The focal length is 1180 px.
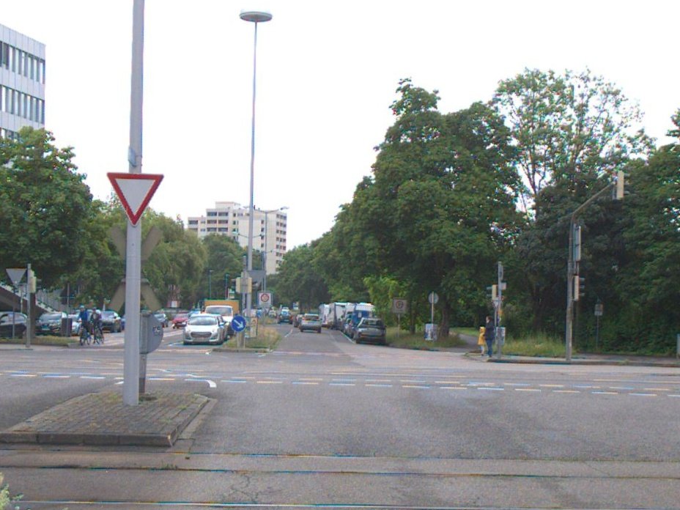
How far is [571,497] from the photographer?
10.4 metres

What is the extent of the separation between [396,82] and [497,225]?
9798mm

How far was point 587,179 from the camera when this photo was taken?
206 ft

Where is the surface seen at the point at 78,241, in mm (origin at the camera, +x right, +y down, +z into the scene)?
(-11376, -568, 51226)

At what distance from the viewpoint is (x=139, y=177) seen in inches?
679

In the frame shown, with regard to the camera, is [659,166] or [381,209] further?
[381,209]

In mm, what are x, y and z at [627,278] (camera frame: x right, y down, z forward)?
(14412, 1149, 60067)

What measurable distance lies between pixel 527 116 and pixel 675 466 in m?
55.0

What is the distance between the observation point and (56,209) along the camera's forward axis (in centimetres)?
4993

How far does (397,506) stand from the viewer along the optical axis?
9600 millimetres

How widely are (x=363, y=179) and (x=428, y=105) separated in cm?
596

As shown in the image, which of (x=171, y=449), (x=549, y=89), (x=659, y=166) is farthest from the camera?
(x=549, y=89)

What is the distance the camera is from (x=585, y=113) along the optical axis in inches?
2656

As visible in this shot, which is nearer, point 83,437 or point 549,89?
point 83,437

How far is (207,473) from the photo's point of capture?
36.9 ft

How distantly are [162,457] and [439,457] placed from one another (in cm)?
310

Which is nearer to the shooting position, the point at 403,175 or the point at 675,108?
the point at 675,108

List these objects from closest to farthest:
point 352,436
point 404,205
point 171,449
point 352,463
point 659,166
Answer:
point 352,463 < point 171,449 < point 352,436 < point 659,166 < point 404,205

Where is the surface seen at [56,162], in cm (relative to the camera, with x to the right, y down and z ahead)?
(-1253, -388, 5195)

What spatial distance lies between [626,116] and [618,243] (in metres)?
10.2

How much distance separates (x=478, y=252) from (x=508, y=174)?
5.10 meters

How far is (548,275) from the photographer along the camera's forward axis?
6192cm

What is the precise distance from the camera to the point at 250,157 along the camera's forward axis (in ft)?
174
